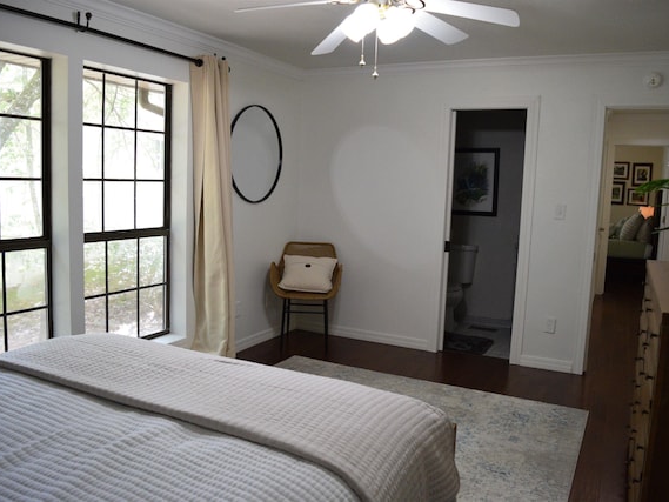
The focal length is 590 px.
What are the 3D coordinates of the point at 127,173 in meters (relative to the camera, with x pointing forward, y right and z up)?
(3.75, -1.33, 0.50)

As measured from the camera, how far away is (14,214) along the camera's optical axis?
10.1 feet

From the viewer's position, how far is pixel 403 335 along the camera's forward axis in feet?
16.7

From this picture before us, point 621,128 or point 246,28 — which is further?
point 621,128

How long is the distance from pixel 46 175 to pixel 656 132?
7.04 m

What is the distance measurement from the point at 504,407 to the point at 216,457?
8.66ft

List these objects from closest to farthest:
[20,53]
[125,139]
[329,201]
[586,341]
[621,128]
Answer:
[20,53]
[125,139]
[586,341]
[329,201]
[621,128]

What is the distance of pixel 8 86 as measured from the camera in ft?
9.83

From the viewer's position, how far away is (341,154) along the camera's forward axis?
5198 millimetres

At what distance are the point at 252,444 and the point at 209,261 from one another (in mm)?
2603

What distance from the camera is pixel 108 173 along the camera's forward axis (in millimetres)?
3614

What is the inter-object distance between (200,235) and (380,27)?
235 cm

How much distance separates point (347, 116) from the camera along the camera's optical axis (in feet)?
16.9

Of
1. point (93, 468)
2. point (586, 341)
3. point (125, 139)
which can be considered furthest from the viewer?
point (586, 341)

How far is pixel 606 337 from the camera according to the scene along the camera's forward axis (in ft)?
18.5

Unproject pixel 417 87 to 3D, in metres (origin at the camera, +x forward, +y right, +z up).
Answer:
(4.84, 0.68, 1.34)

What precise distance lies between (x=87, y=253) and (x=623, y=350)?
446 centimetres

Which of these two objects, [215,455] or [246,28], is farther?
[246,28]

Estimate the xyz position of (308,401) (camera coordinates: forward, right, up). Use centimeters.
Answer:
(188, -8, -48)

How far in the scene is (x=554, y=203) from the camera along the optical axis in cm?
447

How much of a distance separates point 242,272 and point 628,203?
840cm

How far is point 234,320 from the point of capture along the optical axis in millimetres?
4442

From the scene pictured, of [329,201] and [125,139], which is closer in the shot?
[125,139]
